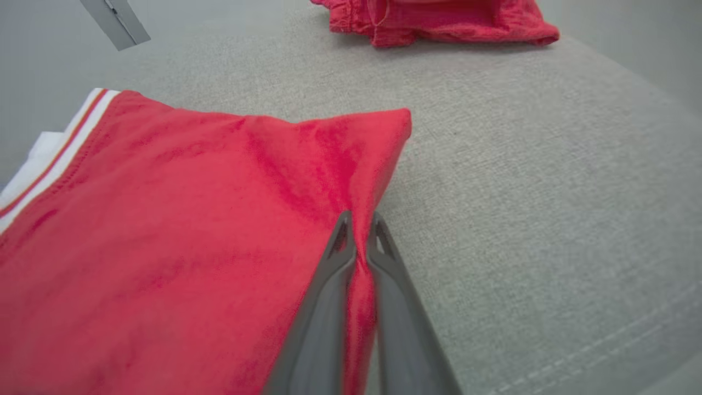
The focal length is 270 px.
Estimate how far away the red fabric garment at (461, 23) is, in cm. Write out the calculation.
True size: about 14.8 cm
Edge pixels: (329, 23), (547, 23)
Size in the image = 547 - 329 = 218 px
Distance from the camera = focal length * true size / size in the image = 270 * 14.8 / 218 = 18.3 cm
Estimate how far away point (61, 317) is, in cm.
9.2
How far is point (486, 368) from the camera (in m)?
0.08
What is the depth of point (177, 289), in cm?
9.4
